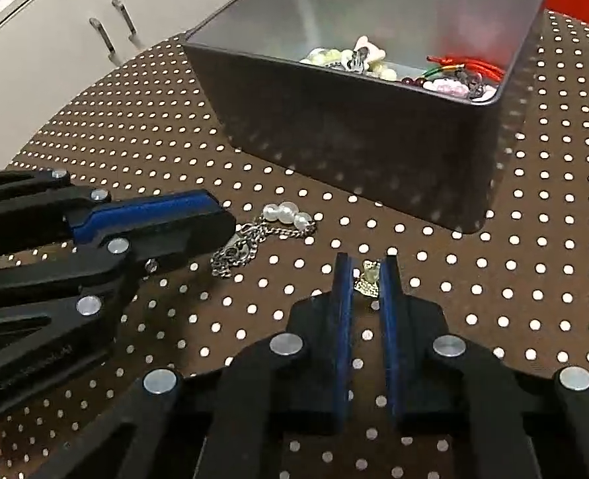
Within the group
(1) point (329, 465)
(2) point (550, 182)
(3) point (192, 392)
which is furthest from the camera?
(2) point (550, 182)

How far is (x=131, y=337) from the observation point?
172mm

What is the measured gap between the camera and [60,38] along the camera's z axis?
0.629 meters

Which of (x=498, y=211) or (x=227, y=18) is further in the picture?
(x=227, y=18)

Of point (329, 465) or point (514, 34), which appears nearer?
point (329, 465)

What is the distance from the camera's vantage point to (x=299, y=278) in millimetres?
167

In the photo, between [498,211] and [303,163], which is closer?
[498,211]

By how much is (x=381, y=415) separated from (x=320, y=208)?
0.305 feet

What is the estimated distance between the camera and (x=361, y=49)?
213mm

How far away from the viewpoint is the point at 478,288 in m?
0.143

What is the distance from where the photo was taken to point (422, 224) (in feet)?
0.538

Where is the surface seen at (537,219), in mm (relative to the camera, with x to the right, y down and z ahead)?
(100, -5, 148)

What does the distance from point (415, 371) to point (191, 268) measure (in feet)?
0.419

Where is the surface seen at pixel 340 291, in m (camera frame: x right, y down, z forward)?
(0.011, 0.013, 0.102)

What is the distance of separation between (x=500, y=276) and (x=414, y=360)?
0.267ft

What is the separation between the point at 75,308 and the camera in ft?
0.320

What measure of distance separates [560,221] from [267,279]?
12.5 centimetres

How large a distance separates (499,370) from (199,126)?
0.706ft

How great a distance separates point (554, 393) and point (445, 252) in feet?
0.317

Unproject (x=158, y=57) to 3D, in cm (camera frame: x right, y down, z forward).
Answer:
(-12.0, -14.5, 30.6)

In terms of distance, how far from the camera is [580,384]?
0.061m

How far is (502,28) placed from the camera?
15.6 cm

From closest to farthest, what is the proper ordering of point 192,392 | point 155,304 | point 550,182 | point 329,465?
point 192,392, point 329,465, point 550,182, point 155,304
